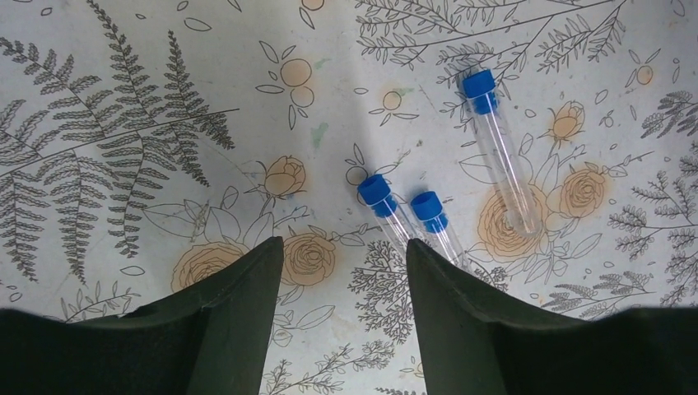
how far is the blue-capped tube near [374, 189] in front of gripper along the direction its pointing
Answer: Close to 2 centimeters.
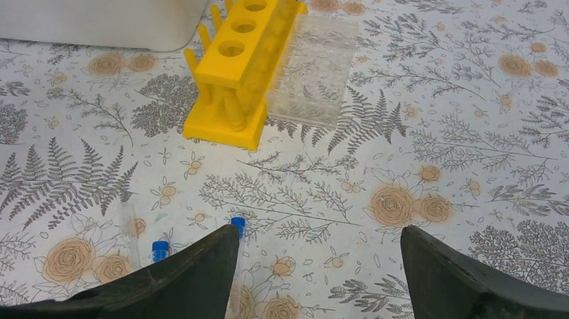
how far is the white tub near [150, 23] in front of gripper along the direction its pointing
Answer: Close to 31 centimeters.
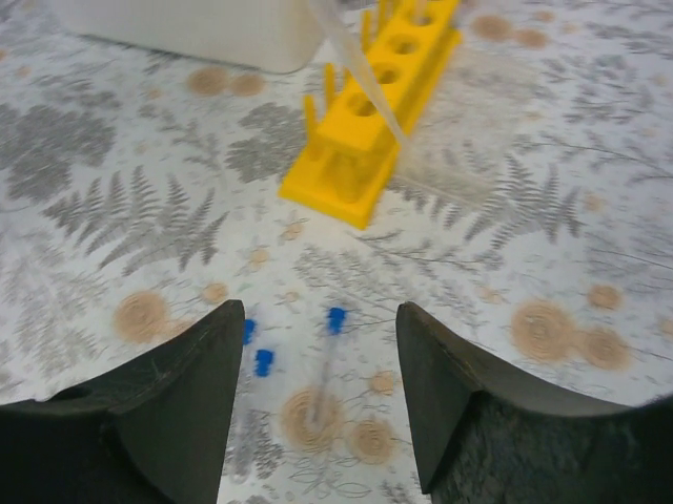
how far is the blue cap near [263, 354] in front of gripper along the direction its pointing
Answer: Close to 7 centimeters.
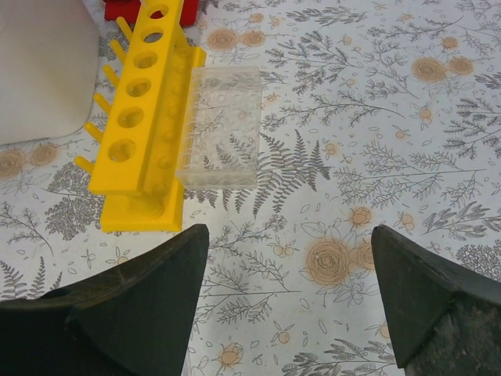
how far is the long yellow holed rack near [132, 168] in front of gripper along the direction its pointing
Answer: Close to 10 centimeters.
